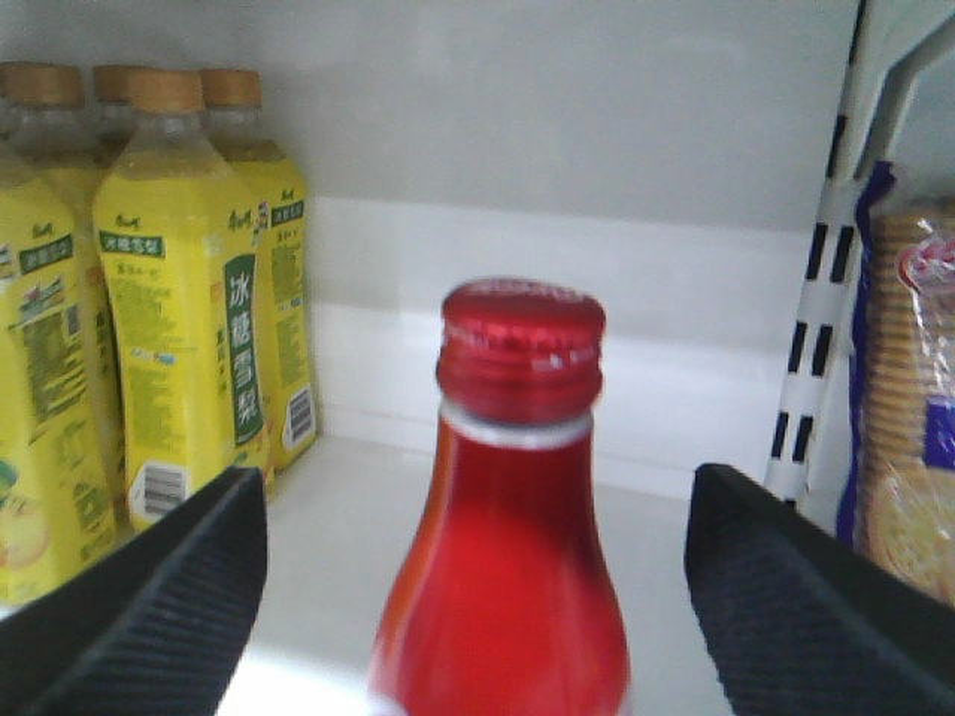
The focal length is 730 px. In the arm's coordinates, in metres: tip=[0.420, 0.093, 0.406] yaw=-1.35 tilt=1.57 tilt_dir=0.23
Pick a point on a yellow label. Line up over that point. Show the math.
Yellow label: at (173, 234)
Where the gripper would land: (475, 519)
Gap right in the image: about -0.125 m
Gap up in the image: about 0.204 m
Image right, in the arm's axes = (cos(yaw), sin(yaw)) = (cos(-1.35), sin(-1.35)) = (0.219, -0.976)
Image up, in the arm's axes = (-sin(yaw), cos(yaw)) = (0.976, 0.219)
Move = gap right * image right + gap up * image up = -0.125 * (0.219, -0.976) + 0.204 * (0.976, 0.219) = (0.172, 0.167) m
Target = tip + move = (0.420, 0.093) + (0.172, 0.167) = (0.592, 0.260) m
Distance to move = sqrt(0.172^2 + 0.167^2) = 0.240 m
Already lined up (within 0.02 m)? 0.240 >= 0.02, so no
